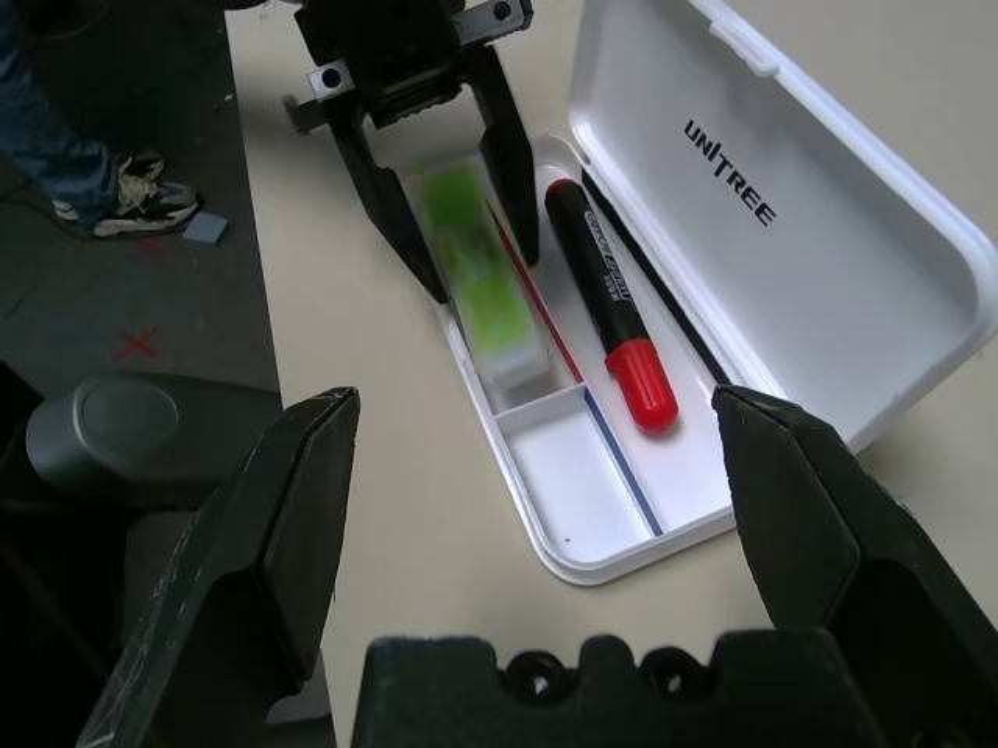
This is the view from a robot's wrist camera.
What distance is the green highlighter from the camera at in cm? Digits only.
23.5
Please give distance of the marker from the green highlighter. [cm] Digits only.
4.9
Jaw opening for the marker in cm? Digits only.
1.6
